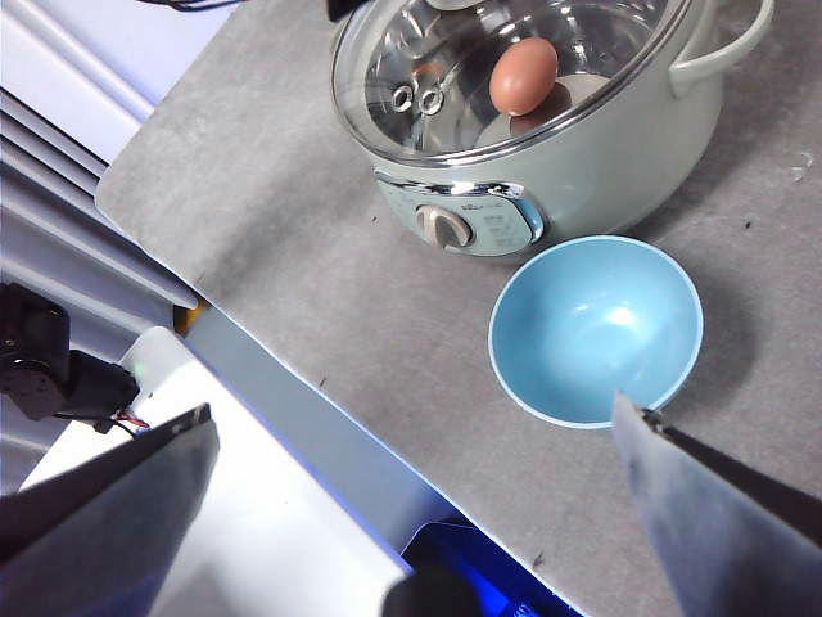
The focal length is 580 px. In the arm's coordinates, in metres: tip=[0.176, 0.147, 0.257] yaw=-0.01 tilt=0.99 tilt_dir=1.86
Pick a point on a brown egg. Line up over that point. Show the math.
Brown egg: at (525, 76)
Where the gripper would land: (597, 569)
Offset right in the image ≈ 0.012 m, ignoring height (the point only appears left of the landing spot because of the viewpoint)
Offset up in the image ≈ 0.299 m
Image right, in the arm's axes = (cos(yaw), sin(yaw)) = (cos(-0.01), sin(-0.01)) = (1.000, -0.010)
Image up, in the arm's axes = (-sin(yaw), cos(yaw)) = (0.010, 1.000)
Move = offset right · image right + offset up · image up = 0.012 · (1.000, -0.010) + 0.299 · (0.010, 1.000) = (0.015, 0.299) m
New position = tip + move = (0.176, 0.147) + (0.015, 0.299) = (0.191, 0.446) m
Length of the move = √(0.015² + 0.299²) = 0.299 m
Already lined up (within 0.02 m)? 0.299 ≥ 0.02, so no
